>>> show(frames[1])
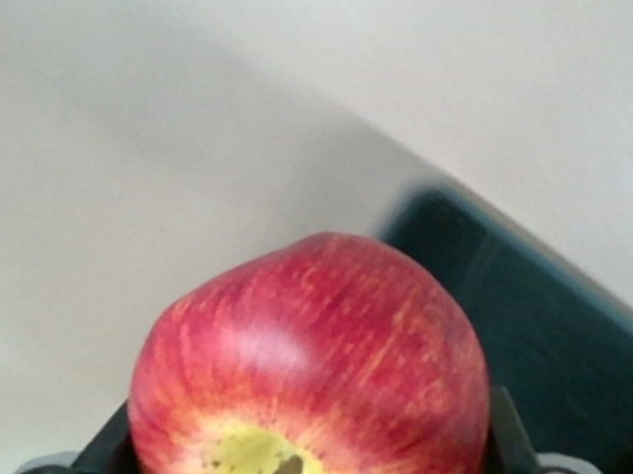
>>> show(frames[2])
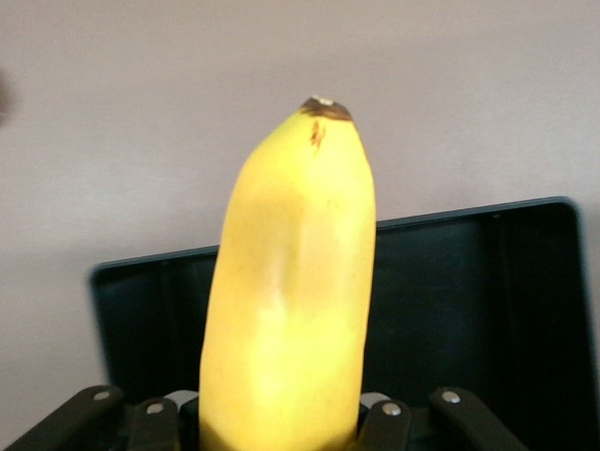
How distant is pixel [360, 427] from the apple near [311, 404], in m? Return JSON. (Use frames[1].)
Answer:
{"answer_m": 0.01}
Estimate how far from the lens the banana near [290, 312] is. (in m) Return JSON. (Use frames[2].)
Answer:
{"answer_m": 0.10}
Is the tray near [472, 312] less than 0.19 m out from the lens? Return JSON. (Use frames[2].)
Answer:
{"answer": false}
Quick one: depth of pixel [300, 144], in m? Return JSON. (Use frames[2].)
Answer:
{"answer_m": 0.11}
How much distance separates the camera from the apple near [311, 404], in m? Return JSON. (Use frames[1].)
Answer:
{"answer_m": 0.11}
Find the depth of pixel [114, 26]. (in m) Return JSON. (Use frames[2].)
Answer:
{"answer_m": 0.36}
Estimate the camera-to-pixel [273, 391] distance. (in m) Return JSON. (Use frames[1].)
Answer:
{"answer_m": 0.12}
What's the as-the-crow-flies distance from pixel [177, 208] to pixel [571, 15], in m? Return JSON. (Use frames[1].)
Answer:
{"answer_m": 0.26}
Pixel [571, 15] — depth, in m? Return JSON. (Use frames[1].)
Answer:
{"answer_m": 0.32}
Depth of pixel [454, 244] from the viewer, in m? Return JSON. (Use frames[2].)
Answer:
{"answer_m": 0.35}
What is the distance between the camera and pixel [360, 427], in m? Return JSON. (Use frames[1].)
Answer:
{"answer_m": 0.11}
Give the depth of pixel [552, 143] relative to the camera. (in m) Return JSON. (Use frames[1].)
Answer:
{"answer_m": 0.34}
